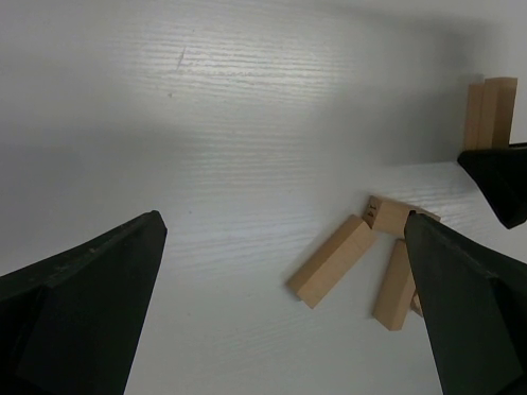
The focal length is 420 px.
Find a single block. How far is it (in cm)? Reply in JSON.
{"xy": [488, 112], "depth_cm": 34.4}
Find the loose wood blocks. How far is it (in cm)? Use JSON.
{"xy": [331, 260], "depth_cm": 31.1}
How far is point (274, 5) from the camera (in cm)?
25.1
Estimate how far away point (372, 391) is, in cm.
39.8
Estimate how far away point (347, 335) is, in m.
0.359
